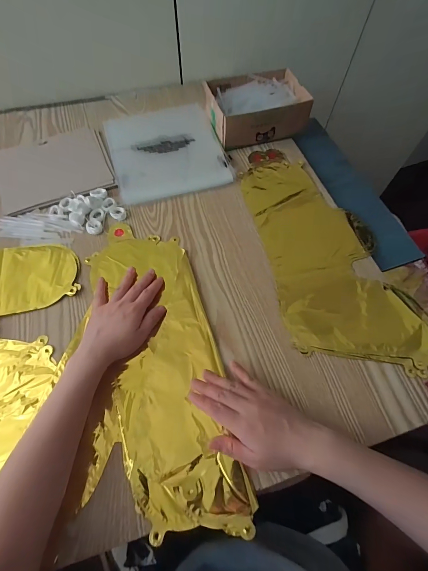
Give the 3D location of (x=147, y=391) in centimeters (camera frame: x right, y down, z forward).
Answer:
(-8.5, 13.7, 36.9)

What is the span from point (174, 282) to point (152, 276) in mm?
36

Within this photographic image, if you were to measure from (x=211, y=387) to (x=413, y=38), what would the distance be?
1.651 m

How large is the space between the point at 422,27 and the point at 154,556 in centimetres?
184.0

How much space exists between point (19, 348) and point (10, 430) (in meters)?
0.104

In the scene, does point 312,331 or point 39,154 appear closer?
point 312,331

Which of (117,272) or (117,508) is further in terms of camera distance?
(117,272)

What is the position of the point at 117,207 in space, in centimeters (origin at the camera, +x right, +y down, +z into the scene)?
(-17.1, -13.8, 50.5)

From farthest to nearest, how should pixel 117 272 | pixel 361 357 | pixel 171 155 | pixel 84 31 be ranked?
pixel 84 31 → pixel 171 155 → pixel 117 272 → pixel 361 357

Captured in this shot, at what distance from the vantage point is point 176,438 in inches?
13.57

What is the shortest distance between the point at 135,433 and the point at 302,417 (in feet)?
0.658

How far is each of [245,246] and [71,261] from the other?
0.283 metres

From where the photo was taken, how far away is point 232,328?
41.1cm

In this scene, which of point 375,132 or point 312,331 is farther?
point 375,132

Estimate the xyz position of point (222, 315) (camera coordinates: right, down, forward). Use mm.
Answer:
(13, 43, 419)

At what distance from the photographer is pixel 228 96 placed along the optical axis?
0.605m

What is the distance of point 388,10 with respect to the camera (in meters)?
1.236

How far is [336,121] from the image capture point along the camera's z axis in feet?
5.211

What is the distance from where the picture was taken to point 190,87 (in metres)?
0.716

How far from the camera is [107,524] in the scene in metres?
0.308

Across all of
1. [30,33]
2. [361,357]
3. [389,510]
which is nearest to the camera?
[389,510]

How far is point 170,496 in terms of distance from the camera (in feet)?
1.040

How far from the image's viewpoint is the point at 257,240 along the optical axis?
19.04 inches
